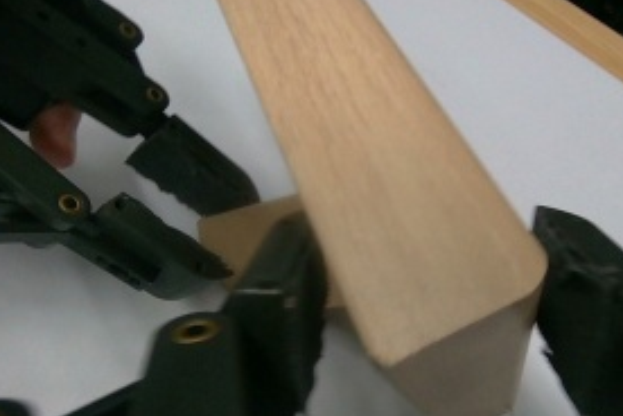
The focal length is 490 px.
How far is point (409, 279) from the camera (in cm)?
5.7
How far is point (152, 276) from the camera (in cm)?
14.5
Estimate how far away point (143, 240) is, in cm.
13.5
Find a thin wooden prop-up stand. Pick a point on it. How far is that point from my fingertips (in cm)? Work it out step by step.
Where the fingertips would meet: pixel (417, 254), depth ≈ 11.2 cm
Thin wooden prop-up stand: pixel (434, 254), depth ≈ 5.8 cm
Forward = object depth - fingertip depth = 5.8 - 11.2 = -5.4 cm
Right of the fingertips ≈ -0.2 cm
Down from the fingertips ≈ -0.3 cm
Straight-line distance = sqrt(forward^2 + right^2 + down^2) = sqrt((-5.4)^2 + (-0.2)^2 + (-0.3)^2) = 5.4 cm
